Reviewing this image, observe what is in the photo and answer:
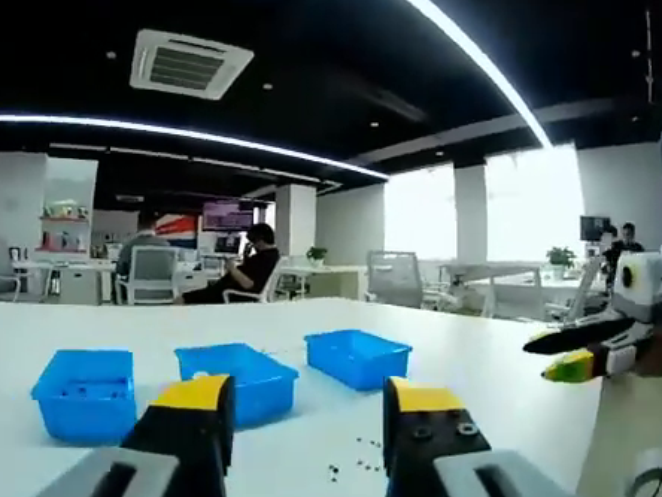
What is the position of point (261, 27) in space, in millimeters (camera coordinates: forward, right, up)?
(1850, -469, 1616)

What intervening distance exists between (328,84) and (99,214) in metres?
3.835

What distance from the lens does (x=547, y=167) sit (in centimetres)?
376.6

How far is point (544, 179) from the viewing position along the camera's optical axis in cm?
381.1

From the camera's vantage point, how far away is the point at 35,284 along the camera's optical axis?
89.71 inches

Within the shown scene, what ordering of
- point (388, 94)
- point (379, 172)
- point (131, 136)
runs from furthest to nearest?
point (379, 172) > point (131, 136) > point (388, 94)

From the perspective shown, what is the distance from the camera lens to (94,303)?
241.8 cm

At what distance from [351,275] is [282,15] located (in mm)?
3382

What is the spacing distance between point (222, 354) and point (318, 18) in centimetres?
226.8

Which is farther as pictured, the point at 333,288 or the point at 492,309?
the point at 333,288

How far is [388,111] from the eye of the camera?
131.44 inches

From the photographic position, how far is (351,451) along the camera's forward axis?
27.8 centimetres

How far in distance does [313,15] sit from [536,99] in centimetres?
265.0

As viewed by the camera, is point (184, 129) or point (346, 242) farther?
point (346, 242)

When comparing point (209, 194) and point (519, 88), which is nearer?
point (519, 88)

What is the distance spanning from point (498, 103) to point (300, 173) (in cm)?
325.4

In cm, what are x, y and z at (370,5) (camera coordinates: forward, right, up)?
(168.0, 32.1, 165.8)

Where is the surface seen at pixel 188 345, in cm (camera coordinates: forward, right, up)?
(59.0, -29.3, -20.7)

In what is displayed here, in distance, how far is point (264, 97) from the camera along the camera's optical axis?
2.912 m

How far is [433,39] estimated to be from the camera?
2.050m

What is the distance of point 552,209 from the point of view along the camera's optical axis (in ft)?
12.237

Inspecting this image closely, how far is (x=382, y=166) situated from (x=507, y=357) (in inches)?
190.86

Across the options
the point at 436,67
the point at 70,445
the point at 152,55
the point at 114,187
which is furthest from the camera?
the point at 114,187
